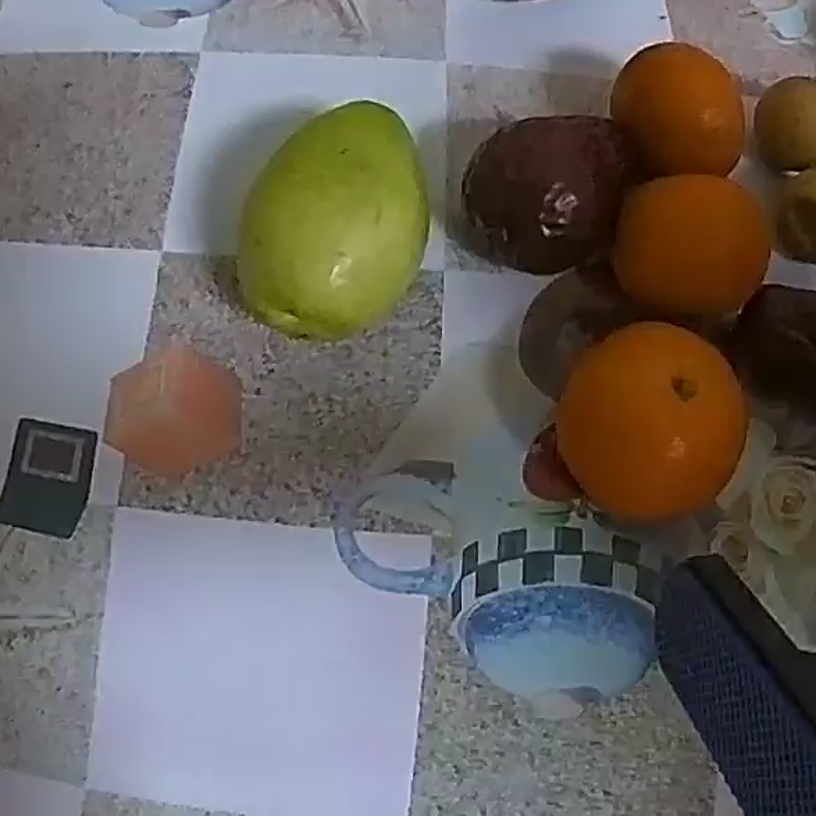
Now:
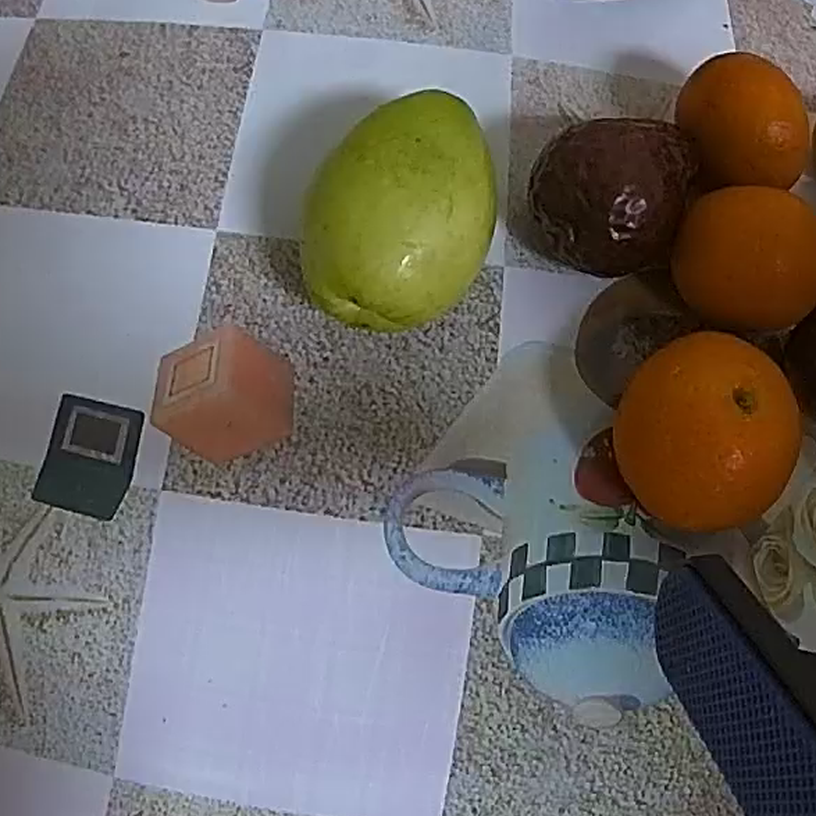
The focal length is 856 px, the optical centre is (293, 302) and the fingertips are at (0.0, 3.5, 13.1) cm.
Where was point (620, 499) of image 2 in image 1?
[569, 493]
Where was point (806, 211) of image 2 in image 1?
[746, 196]
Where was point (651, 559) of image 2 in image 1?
[605, 551]
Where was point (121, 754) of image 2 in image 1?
[92, 765]
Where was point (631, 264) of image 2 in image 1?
[569, 260]
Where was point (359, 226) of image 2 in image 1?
[289, 239]
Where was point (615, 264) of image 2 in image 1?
[551, 261]
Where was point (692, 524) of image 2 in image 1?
[645, 514]
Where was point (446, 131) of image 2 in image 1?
[372, 140]
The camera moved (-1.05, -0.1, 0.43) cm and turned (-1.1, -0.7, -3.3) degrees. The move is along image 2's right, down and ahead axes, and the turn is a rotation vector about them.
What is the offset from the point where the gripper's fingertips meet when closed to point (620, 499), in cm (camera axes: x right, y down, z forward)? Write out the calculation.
In image 1: (569, 493)
Lens distortion: too large to triangulate
Depth ≈ 16.7 cm
Right of the camera ≈ 6.9 cm
Down from the camera ≈ 4.1 cm
Offset = (right, down, depth) - fingertips = (6.9, 4.1, 16.7) - (0.0, 3.5, 13.1) = (6.9, 0.6, 3.6) cm
Between the fingers? no
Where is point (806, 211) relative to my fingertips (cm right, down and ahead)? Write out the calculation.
In image 1: (746, 196)
Lens distortion: too large to triangulate
Depth ≈ 16.1 cm
Right of the camera ≈ 11.1 cm
Down from the camera ≈ -2.0 cm
Offset = (right, down, depth) - fingertips = (11.1, -2.0, 16.1) - (0.0, 3.5, 13.1) = (11.1, -5.5, 3.0) cm
Between the fingers? no
